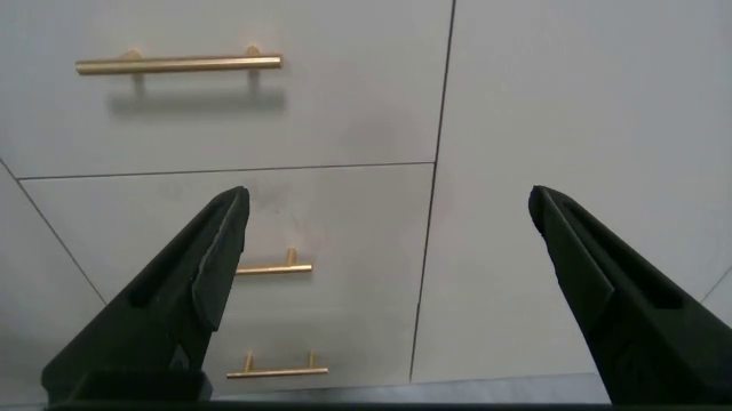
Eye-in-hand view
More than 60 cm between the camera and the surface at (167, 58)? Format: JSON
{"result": false}
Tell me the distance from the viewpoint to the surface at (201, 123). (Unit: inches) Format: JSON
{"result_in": 12.8}
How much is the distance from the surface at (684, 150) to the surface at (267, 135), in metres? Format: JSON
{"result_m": 0.441}
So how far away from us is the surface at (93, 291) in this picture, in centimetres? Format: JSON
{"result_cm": 46.1}
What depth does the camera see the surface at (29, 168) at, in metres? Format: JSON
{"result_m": 0.338}
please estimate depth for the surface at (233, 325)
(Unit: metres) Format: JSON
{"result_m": 0.540}
